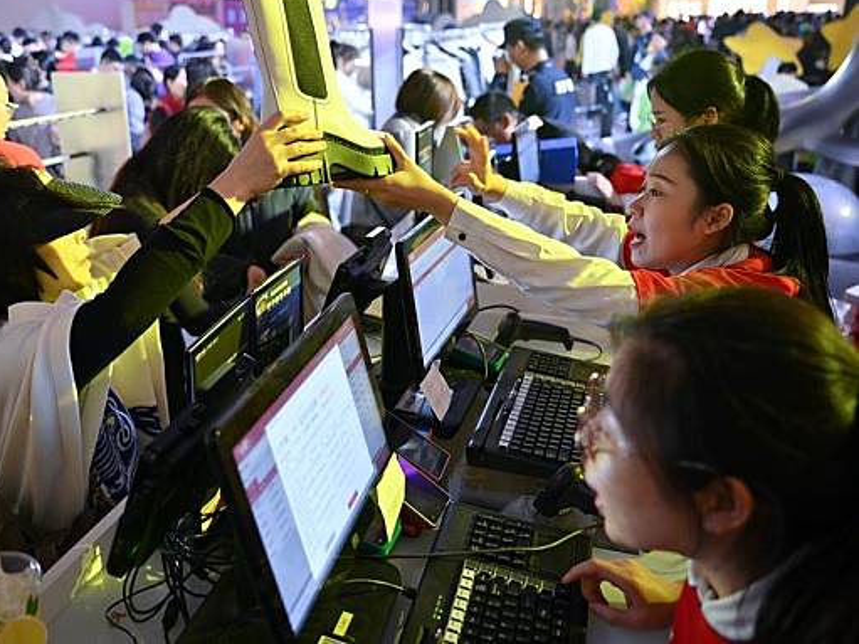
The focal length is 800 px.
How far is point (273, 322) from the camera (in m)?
1.312
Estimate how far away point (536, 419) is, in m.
1.641
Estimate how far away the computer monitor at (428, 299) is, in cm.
165.1
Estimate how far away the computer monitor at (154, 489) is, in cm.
93.2
